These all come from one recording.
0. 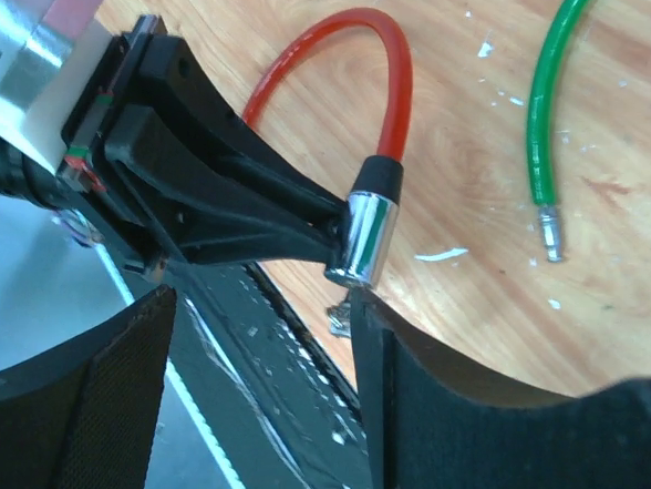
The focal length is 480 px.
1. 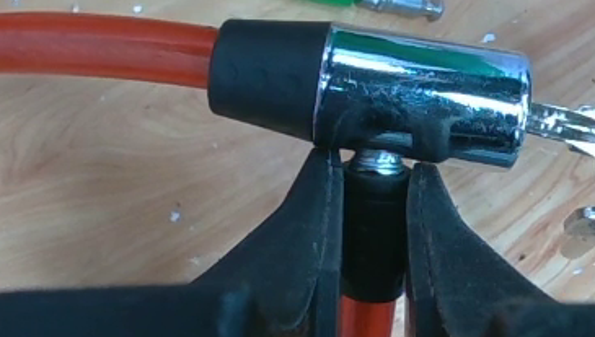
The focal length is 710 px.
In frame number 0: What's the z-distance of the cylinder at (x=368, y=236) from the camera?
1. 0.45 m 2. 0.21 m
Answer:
2
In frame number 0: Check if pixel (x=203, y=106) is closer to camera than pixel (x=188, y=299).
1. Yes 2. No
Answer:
1
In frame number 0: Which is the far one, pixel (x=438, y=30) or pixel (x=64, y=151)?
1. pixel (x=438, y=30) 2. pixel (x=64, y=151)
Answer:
1
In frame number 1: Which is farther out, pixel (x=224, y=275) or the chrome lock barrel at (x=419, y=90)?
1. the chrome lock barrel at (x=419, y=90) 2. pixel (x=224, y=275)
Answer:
1
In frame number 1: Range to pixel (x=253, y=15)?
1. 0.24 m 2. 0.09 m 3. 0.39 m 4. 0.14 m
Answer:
1
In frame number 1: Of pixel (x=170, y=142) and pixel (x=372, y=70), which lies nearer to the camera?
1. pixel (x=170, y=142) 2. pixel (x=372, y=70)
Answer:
2
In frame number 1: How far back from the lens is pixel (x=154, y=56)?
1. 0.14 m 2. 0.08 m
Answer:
1
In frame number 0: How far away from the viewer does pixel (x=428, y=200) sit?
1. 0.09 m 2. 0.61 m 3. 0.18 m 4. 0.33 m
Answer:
4
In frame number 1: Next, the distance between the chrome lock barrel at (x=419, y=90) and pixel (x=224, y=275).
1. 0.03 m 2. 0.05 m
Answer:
2
